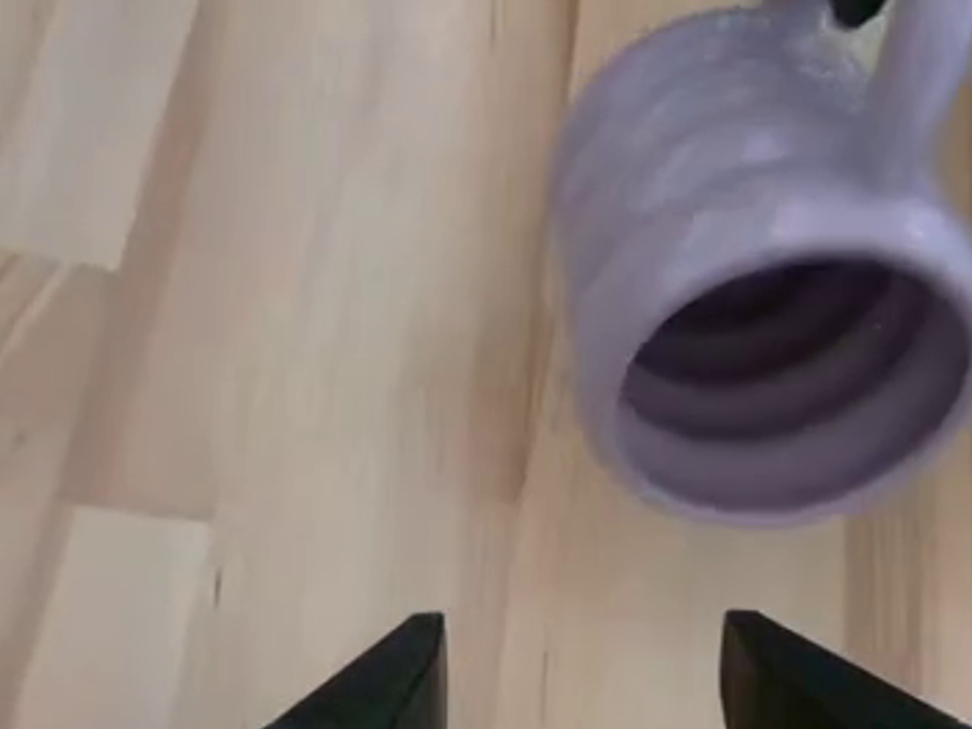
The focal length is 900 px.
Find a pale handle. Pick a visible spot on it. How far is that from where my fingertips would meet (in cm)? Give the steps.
Where the fingertips would meet: pixel (595, 644), depth: about 10.9 cm
Pale handle: pixel (887, 125), depth: about 15.6 cm
Ahead = object depth - fingertip depth = 15.6 - 10.9 = 4.7 cm
Right of the fingertips: about 5.6 cm
Down from the fingertips: about -8.3 cm
Total distance = sqrt(ahead^2 + right^2 + down^2) = sqrt(4.7^2 + 5.6^2 + (-8.3)^2) = 11.1 cm
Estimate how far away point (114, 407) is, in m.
0.276
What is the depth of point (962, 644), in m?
0.299
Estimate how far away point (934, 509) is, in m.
0.312
